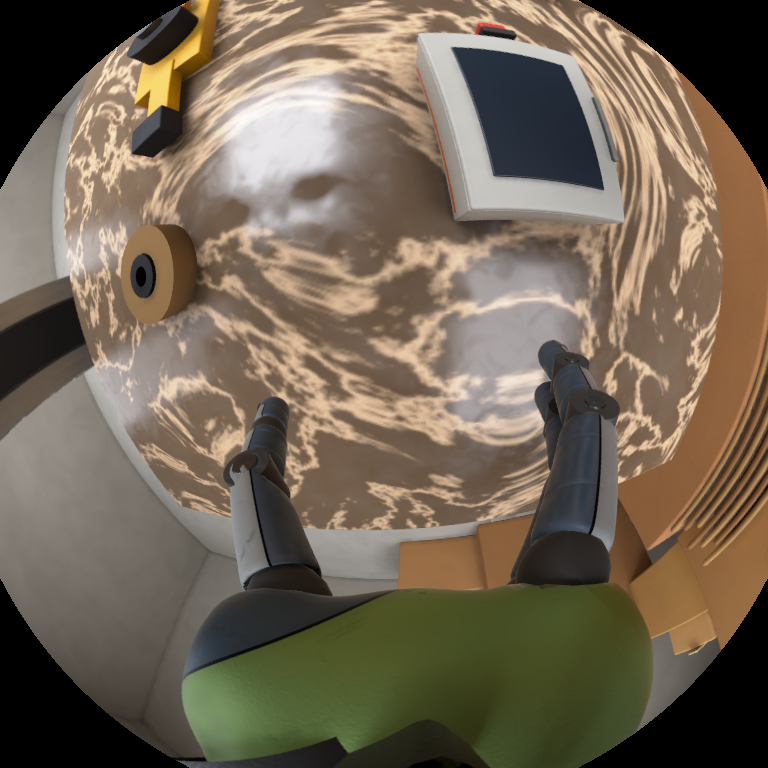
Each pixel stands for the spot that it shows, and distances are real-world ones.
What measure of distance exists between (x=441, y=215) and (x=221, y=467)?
0.425 metres

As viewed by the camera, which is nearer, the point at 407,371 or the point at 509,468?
the point at 407,371

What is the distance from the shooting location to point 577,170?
94 mm

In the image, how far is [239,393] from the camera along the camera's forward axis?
26.2 centimetres

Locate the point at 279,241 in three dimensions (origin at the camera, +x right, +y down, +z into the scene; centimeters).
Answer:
(-8.9, -12.2, 18.6)

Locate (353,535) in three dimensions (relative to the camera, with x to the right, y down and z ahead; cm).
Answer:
(-22.8, 113.3, 170.5)

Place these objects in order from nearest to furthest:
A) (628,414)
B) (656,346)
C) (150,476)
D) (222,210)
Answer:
(222,210) < (656,346) < (628,414) < (150,476)

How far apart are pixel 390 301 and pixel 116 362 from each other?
1.463 feet

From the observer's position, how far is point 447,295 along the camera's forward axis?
0.658ft

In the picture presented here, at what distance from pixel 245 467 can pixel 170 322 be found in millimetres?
270

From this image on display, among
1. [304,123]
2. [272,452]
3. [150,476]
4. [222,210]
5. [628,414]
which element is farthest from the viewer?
[150,476]

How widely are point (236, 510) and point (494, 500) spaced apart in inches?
13.62

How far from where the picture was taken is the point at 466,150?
104mm

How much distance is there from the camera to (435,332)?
0.709ft

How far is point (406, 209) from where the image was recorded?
6.70 inches

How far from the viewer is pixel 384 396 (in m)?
0.249

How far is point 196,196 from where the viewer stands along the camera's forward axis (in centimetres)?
16.1

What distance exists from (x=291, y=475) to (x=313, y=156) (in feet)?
1.174

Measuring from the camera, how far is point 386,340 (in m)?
0.223

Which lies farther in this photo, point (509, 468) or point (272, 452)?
point (509, 468)

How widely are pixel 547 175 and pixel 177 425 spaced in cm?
49.8

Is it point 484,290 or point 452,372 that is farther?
point 452,372

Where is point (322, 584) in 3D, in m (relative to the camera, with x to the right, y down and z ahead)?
(-0.015, 0.047, 0.047)
